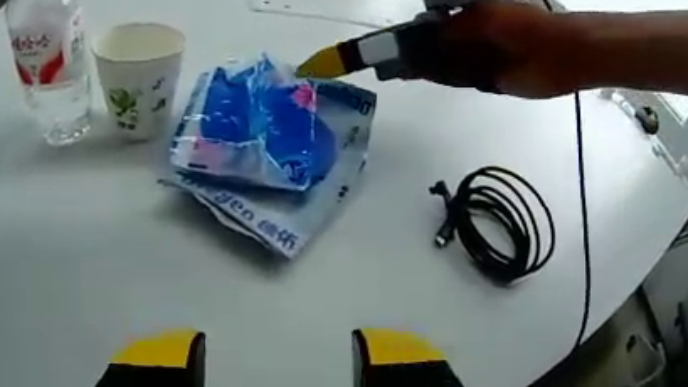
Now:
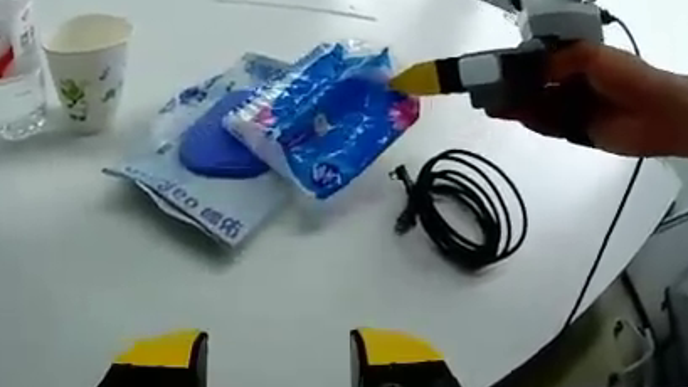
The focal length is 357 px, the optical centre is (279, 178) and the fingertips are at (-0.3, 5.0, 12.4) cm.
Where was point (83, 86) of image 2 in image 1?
[135, 95]
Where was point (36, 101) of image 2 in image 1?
[83, 107]
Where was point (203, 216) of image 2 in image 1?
[260, 229]
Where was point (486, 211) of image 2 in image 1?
[517, 225]
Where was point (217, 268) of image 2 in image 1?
[271, 280]
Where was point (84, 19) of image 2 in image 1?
[134, 27]
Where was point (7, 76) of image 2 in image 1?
[55, 81]
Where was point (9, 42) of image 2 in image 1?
[59, 48]
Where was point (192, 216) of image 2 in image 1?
[250, 228]
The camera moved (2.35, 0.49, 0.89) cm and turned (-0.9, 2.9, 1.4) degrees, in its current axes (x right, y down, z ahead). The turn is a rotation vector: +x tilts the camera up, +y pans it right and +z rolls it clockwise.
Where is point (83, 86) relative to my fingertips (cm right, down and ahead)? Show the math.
In image 1: (135, 95)
Lens distortion: too large to triangulate
Depth ≈ 22.5 cm
Right of the camera ≈ -14.3 cm
Down from the camera ≈ -6.7 cm
Offset = (right, down, depth) - fingertips = (-14.3, -6.7, 22.5) - (-0.3, 5.0, 12.4) = (-14.0, -11.7, 10.1) cm
If I closed now, would that point be between the fingertips? no
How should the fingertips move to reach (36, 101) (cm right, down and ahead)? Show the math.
In image 1: (83, 107)
Lens distortion: too large to triangulate
Depth ≈ 23.2 cm
Right of the camera ≈ -19.5 cm
Down from the camera ≈ -6.1 cm
Offset = (right, down, depth) - fingertips = (-19.5, -6.1, 23.2) - (-0.3, 5.0, 12.4) = (-19.2, -11.1, 10.8) cm
If I closed now, would that point be between the fingertips? no
